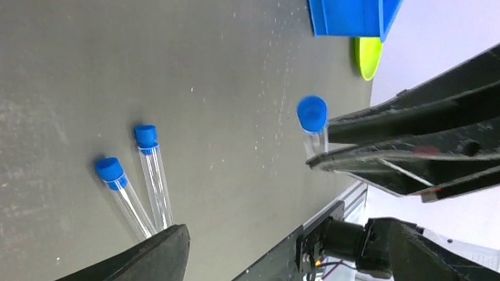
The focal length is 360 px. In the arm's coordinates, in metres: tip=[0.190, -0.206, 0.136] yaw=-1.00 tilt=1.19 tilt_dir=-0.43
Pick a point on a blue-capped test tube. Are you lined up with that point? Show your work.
Blue-capped test tube: pixel (147, 135)
Where the gripper would land if lowered vertically: (90, 190)
Gap right in the image: about 0.036 m
Gap up in the image: about 0.025 m
Image right, in the arm's axes = (cos(yaw), sin(yaw)) = (cos(-1.00), sin(-1.00)) = (0.540, -0.841)
Image up, in the arm's axes = (-sin(yaw), cos(yaw)) = (0.841, 0.540)
Move = gap right * image right + gap up * image up = 0.036 * (0.540, -0.841) + 0.025 * (0.841, 0.540) = (0.040, -0.017) m
Target = tip + move = (0.190, -0.206) + (0.040, -0.017) = (0.230, -0.223) m
Length of the move = sqrt(0.040^2 + (-0.017)^2) = 0.043 m
Lined up (within 0.02 m)? 0.043 >= 0.02, so no
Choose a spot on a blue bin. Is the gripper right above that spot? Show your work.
Blue bin: pixel (353, 2)
Where the gripper would land if lowered vertically: (90, 190)
Gap right in the image: about 0.288 m
Gap up in the image: about 0.125 m
Image right, in the arm's axes = (cos(yaw), sin(yaw)) = (cos(-1.00), sin(-1.00)) = (0.540, -0.841)
Image up, in the arm's axes = (-sin(yaw), cos(yaw)) = (0.841, 0.540)
Move = gap right * image right + gap up * image up = 0.288 * (0.540, -0.841) + 0.125 * (0.841, 0.540) = (0.261, -0.175) m
Target = tip + move = (0.190, -0.206) + (0.261, -0.175) = (0.451, -0.381) m
Length of the move = sqrt(0.261^2 + (-0.175)^2) = 0.314 m
Lined up (within 0.02 m)? 0.314 >= 0.02, so no
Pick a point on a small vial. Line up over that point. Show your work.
Small vial: pixel (312, 109)
Where the gripper would land if lowered vertically: (90, 190)
Gap right in the image: about 0.019 m
Gap up in the image: about 0.048 m
Image right, in the arm's axes = (cos(yaw), sin(yaw)) = (cos(-1.00), sin(-1.00)) = (0.540, -0.841)
Image up, in the arm's axes = (-sin(yaw), cos(yaw)) = (0.841, 0.540)
Move = gap right * image right + gap up * image up = 0.019 * (0.540, -0.841) + 0.048 * (0.841, 0.540) = (0.051, 0.010) m
Target = tip + move = (0.190, -0.206) + (0.051, 0.010) = (0.241, -0.196) m
Length of the move = sqrt(0.051^2 + 0.010^2) = 0.052 m
Lined up to begin with (within 0.02 m)? 0.052 >= 0.02, so no
